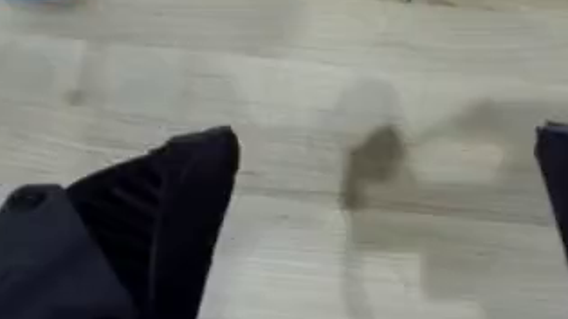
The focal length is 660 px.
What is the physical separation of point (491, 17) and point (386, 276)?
0.182 m

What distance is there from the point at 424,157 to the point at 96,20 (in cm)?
24.1

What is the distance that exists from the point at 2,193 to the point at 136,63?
124mm

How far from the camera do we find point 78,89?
46.8 cm

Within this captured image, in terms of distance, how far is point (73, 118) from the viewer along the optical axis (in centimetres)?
46.9

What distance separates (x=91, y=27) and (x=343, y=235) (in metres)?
0.221

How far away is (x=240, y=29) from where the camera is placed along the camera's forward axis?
17.53 inches

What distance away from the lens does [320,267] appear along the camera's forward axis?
17.16 inches

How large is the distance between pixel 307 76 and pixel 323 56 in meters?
0.017

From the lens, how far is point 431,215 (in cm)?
42.1

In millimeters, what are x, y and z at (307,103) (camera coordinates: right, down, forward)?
(16, -37, 437)

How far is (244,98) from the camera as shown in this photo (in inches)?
17.53

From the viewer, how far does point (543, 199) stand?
40.7cm

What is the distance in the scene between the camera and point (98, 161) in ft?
1.526

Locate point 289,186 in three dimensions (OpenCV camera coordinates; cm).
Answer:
(0.5, 1.7, 44.0)

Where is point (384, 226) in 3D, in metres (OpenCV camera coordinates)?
(0.066, 0.043, 0.427)

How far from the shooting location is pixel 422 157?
16.61 inches

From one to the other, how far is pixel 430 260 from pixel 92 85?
0.253 m
